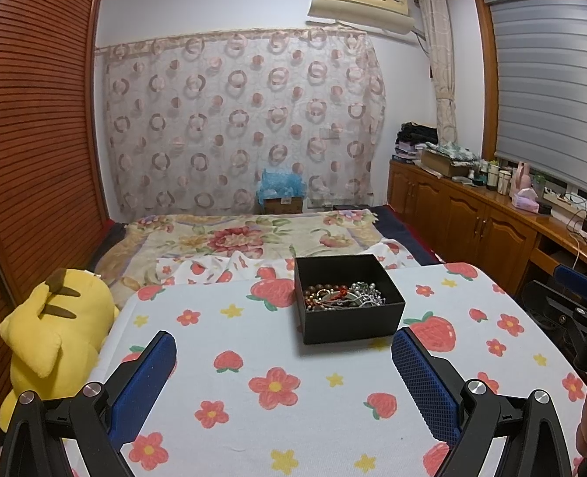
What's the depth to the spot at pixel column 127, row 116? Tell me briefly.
It's 1701 mm away.

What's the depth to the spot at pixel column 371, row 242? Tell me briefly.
It's 1238 mm away.

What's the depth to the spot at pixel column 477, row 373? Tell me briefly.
It's 254 mm away.

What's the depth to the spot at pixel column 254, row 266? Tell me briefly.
It's 986 mm away.

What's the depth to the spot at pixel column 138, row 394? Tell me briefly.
It's 67 mm away.

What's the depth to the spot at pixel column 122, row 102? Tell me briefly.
It's 1642 mm away.

